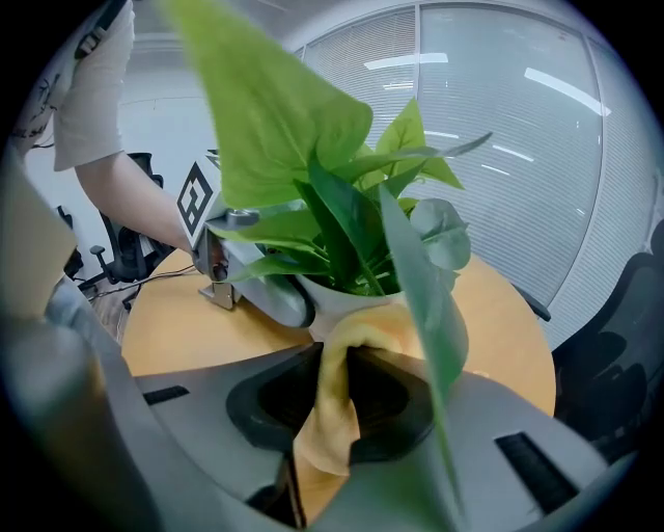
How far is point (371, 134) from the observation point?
32.40 inches

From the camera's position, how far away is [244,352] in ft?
0.504

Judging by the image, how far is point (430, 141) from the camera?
2.144 ft

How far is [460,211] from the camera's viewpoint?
690 millimetres
